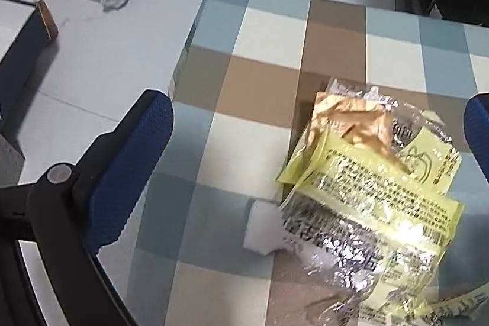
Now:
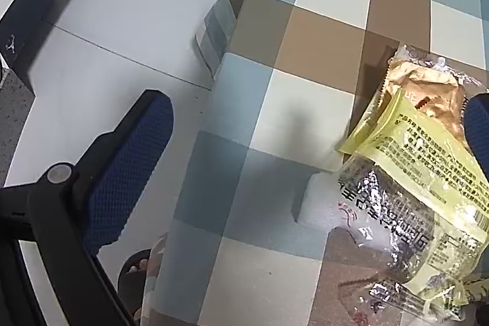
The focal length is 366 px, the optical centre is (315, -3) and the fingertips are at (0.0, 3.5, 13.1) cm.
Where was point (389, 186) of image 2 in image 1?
[328, 216]
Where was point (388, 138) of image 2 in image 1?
[320, 174]
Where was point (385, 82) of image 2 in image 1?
[313, 116]
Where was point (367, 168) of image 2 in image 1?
[305, 203]
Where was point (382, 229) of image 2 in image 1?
[328, 255]
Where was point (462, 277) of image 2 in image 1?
[420, 289]
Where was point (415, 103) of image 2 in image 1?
[342, 132]
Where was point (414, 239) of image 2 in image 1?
[363, 261]
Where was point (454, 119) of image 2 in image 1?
[383, 143]
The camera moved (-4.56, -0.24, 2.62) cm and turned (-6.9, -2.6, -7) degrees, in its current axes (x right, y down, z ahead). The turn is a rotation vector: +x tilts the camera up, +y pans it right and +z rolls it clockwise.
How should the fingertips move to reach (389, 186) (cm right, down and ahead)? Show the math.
In image 1: (328, 216)
Lens distortion: too large to triangulate
Estimated depth: about 19.0 cm
Right of the camera: about 4.3 cm
Down from the camera: about 11.0 cm
From the fingertips = (right, down, depth) - fingertips = (4.3, 11.0, 19.0) - (0.0, 3.5, 13.1) = (4.3, 7.5, 5.9) cm
Between the fingers? no
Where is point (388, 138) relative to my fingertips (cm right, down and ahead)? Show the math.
In image 1: (320, 174)
Lens distortion: too large to triangulate
Estimated depth: about 20.3 cm
Right of the camera: about 4.3 cm
Down from the camera: about 8.4 cm
From the fingertips = (right, down, depth) - fingertips = (4.3, 8.4, 20.3) - (0.0, 3.5, 13.1) = (4.3, 4.9, 7.2) cm
Between the fingers? no
